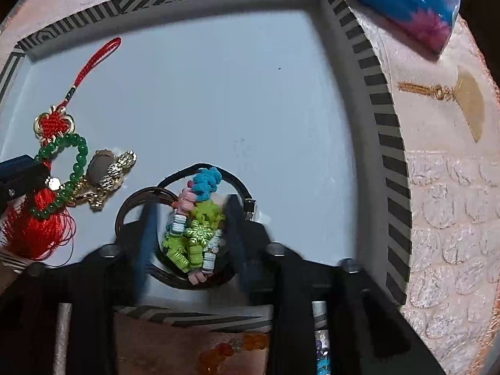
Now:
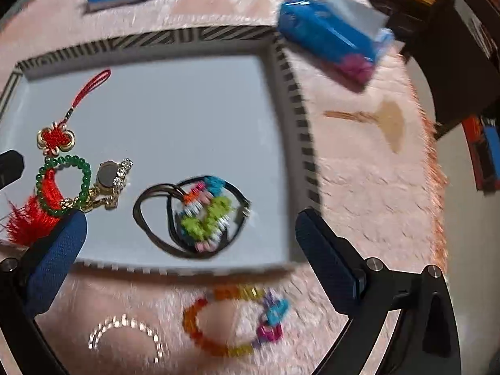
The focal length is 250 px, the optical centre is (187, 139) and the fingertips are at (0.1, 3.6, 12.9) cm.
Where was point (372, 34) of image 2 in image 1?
out of view
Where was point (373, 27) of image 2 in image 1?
out of view
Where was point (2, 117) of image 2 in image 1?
[0, 104]
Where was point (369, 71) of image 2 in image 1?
[444, 33]
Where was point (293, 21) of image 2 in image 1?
out of view
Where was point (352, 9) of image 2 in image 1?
out of view
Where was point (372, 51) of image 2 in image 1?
[445, 7]
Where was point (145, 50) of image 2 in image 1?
[161, 9]
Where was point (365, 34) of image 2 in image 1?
out of view
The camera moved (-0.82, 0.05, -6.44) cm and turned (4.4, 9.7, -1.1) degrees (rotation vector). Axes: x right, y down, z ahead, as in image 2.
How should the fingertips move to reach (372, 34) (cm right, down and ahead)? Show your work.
Same point in image 1: out of view, so can't triangulate
Depth by eye ≈ 18.6 cm
Right of the camera ≈ 19.0 cm
Down from the camera ≈ -10.8 cm
From the fingertips = (right, down, depth) - fingertips = (19.0, -10.8, 18.6) - (0.1, 3.6, 12.9) = (18.9, -14.4, 5.7) cm
If I closed now, would that point be between the fingertips? no
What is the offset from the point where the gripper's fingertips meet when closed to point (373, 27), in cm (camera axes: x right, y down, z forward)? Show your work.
Same point in image 1: out of view, so can't triangulate
Depth by eye ≈ 18.3 cm
Right of the camera ≈ 19.2 cm
Down from the camera ≈ -11.5 cm
From the fingertips = (right, down, depth) - fingertips = (19.2, -11.5, 18.3) - (0.1, 3.6, 12.9) = (19.1, -15.1, 5.4) cm
If I closed now, would that point be between the fingertips? no
